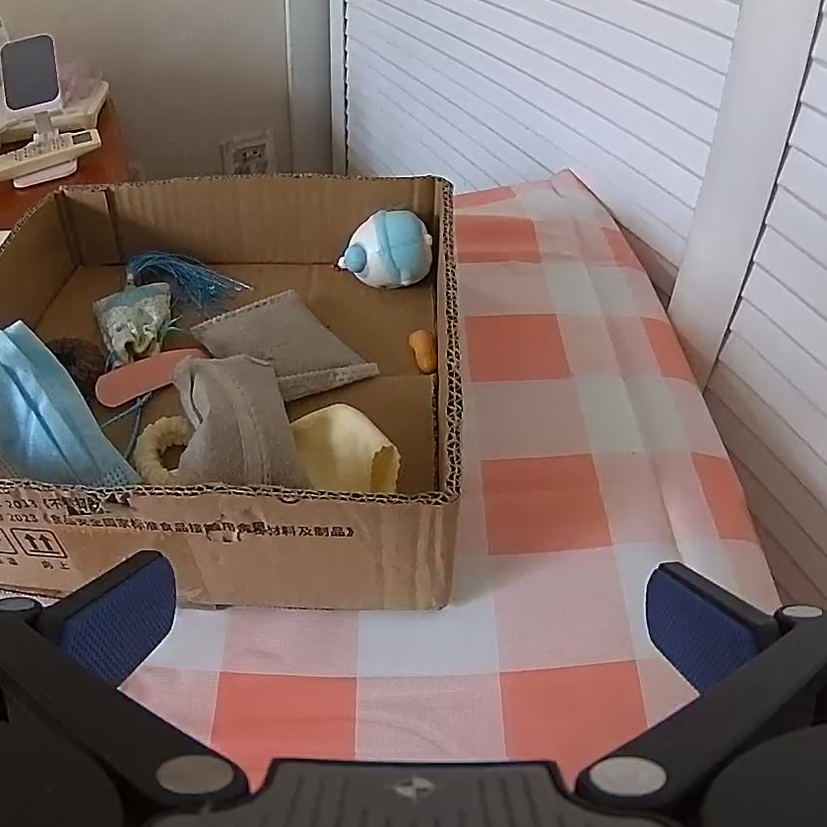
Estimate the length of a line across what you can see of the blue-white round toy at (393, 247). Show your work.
Actual size: about 5.0 cm
Edge pixels: (368, 287), (415, 214)
Size in the image = sqrt((415 - 368)^2 + (287 - 214)^2) = 87 px
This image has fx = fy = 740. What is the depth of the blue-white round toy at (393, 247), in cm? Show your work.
Distance from the camera = focal length * actual size / size in the image = 740 * 5.0 / 87 = 42.5 cm
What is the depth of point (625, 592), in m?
0.297
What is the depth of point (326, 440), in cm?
32.5
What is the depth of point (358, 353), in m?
0.391
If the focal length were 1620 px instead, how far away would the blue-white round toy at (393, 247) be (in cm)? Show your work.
Distance from the camera = focal length * actual size / size in the image = 1620 * 5.0 / 87 = 93.1 cm
